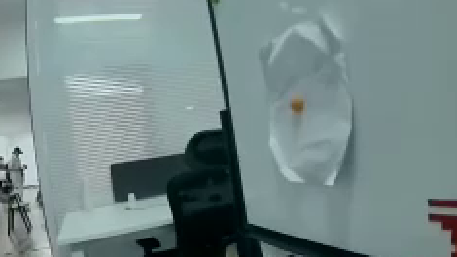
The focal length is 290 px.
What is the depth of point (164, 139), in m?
1.95
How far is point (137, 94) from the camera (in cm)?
192.4
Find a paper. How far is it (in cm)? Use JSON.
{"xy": [310, 102], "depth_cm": 51.3}
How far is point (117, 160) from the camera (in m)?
1.82
